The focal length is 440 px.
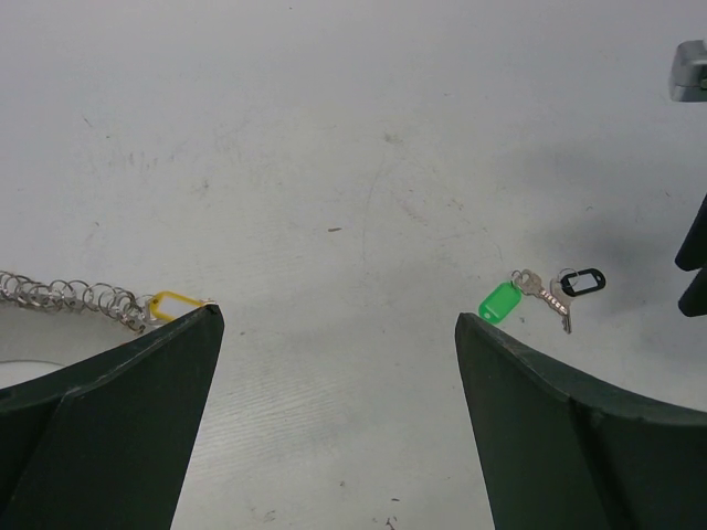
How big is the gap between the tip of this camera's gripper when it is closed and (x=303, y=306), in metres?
0.21

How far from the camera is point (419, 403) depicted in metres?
0.34

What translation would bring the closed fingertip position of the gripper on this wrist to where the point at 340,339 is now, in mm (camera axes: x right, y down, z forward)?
(-3, 39, 202)

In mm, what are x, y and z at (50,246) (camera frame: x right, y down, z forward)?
(-244, -19, 348)

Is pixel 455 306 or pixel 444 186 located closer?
pixel 455 306

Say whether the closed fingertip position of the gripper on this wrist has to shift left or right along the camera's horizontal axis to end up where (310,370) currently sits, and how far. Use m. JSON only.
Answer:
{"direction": "left", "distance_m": 0.026}

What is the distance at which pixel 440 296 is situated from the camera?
0.38 metres

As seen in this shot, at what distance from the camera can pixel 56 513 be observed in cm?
7.3

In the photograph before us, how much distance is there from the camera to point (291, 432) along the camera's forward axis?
1.035 feet

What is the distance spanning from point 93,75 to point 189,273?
24.7 centimetres

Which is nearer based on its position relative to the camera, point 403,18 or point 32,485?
point 32,485

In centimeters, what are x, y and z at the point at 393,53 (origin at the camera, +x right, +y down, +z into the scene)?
(5.1, -25.7, 51.4)

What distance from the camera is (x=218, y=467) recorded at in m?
0.30

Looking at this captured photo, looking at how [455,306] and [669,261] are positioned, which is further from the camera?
[669,261]

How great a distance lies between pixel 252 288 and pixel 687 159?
52.5 centimetres

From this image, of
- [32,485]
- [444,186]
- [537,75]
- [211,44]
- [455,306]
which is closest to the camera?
[32,485]

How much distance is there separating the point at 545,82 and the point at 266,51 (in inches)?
13.32

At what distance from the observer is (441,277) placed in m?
0.39

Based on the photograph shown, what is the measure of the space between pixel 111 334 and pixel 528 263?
1.194 ft

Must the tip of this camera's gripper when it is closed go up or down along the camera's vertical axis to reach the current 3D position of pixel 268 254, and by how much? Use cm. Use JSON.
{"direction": "up", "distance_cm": 3.0}

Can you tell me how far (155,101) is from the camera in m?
0.43

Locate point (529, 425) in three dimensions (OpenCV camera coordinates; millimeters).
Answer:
(36, 32, 87)

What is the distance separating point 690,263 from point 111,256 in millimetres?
466

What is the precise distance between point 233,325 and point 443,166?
0.26m

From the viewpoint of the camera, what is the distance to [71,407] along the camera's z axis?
72 millimetres

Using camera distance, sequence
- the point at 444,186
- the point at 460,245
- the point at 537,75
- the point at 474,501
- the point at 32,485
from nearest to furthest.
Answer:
the point at 32,485 < the point at 474,501 < the point at 460,245 < the point at 444,186 < the point at 537,75

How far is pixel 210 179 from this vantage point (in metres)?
0.40
